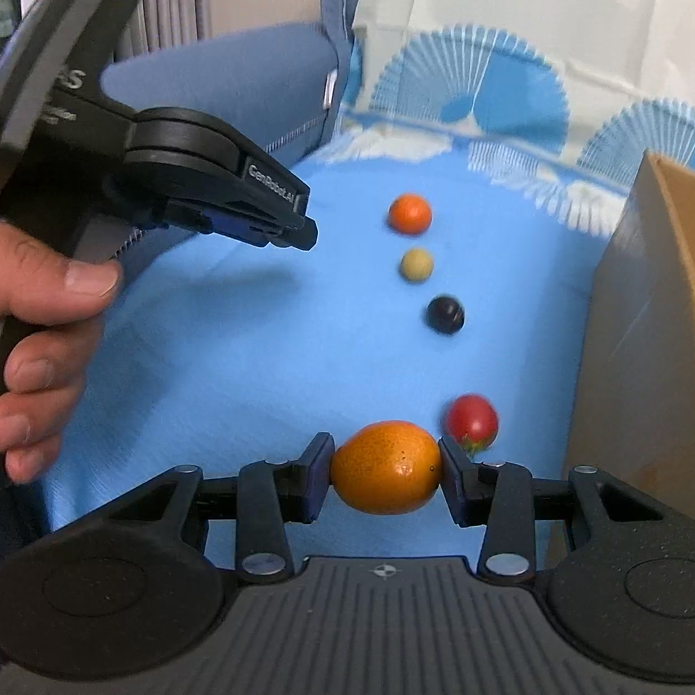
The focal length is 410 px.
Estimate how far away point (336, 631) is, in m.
0.04
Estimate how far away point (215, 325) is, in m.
0.28
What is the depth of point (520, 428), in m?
0.25
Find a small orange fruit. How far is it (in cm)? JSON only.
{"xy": [410, 213], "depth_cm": 35.5}
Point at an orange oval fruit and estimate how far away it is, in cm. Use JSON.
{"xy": [387, 466], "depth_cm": 11.6}
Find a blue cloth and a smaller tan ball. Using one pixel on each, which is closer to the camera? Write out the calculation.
Blue cloth: at (259, 363), depth ≈ 26.3 cm
Smaller tan ball: at (416, 264), depth ≈ 32.1 cm
Depths: 26.3 < 32.1
Answer: blue cloth
